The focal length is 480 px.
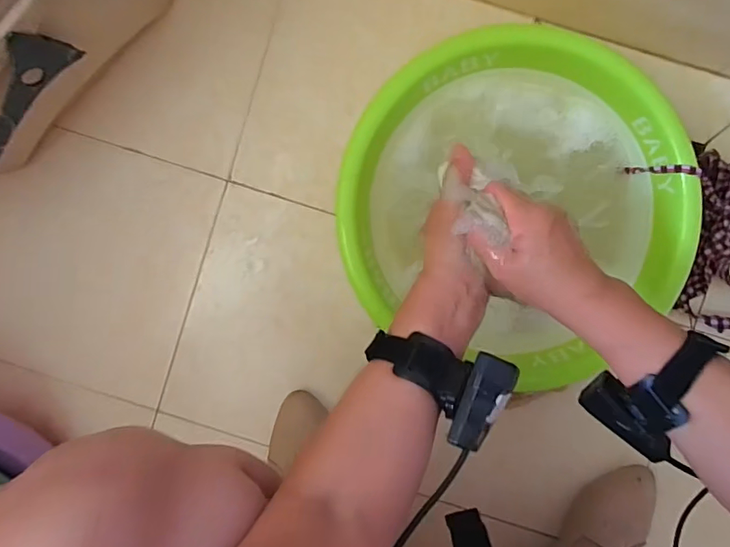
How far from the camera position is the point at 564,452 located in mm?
569

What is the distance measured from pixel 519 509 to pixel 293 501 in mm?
389

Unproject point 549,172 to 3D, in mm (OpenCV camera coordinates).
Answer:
(216, -119, 535)

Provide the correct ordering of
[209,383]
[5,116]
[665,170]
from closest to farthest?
1. [665,170]
2. [5,116]
3. [209,383]

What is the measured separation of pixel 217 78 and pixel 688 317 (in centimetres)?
64.3

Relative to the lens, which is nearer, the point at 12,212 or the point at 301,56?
the point at 301,56

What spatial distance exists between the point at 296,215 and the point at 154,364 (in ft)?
0.848

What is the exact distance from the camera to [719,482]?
11.20 inches

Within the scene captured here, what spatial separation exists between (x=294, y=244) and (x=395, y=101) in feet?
0.752

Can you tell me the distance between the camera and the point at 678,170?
0.430 meters

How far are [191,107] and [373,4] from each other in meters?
0.254

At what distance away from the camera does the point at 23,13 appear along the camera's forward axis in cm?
44.1

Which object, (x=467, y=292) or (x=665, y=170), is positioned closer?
(x=467, y=292)

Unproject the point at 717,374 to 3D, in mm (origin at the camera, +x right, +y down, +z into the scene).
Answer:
(230, 66, 293)

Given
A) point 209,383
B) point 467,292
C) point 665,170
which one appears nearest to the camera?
point 467,292

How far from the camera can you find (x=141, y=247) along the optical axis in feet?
2.128

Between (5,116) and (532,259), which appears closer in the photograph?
(532,259)

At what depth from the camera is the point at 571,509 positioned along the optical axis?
574 millimetres

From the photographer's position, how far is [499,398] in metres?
0.343

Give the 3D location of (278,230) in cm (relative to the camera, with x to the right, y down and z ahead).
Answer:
(-10.4, -5.4, 60.7)

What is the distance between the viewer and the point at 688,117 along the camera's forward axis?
54.4 cm

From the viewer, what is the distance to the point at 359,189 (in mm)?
477

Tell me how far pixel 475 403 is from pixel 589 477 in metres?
0.334
